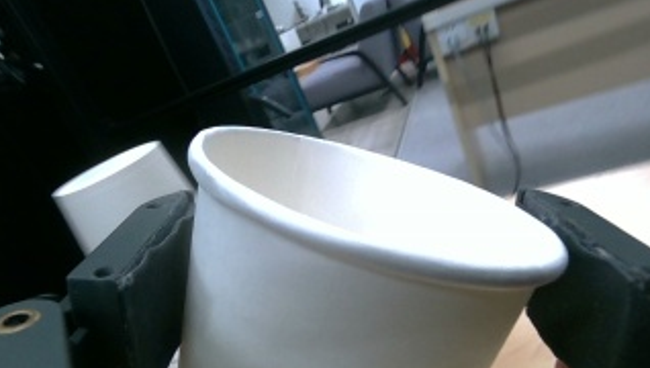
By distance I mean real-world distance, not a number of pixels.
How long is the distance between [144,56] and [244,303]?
138.1cm

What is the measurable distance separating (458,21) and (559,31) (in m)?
0.278

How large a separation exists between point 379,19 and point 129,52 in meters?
0.744

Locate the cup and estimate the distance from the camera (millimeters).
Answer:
(336,295), 56 millimeters

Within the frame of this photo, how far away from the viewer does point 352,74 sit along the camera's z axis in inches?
126.77

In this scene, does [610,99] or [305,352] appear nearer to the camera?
[305,352]

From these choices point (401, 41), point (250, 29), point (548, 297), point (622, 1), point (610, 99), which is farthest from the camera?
point (401, 41)

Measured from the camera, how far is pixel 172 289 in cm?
7.7

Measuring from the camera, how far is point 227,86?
116.6 centimetres

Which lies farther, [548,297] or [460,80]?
[460,80]

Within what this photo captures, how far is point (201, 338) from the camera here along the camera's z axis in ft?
0.233

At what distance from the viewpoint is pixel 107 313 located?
0.063m

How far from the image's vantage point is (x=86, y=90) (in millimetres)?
1326

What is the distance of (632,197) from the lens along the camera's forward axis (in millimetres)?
350

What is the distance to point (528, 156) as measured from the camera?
6.130 ft

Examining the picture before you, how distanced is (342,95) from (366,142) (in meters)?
0.590

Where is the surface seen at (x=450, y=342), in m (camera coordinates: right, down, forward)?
(0.017, 0.022, 0.061)

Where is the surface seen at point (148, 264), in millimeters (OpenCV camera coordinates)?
(-28, 13, 68)
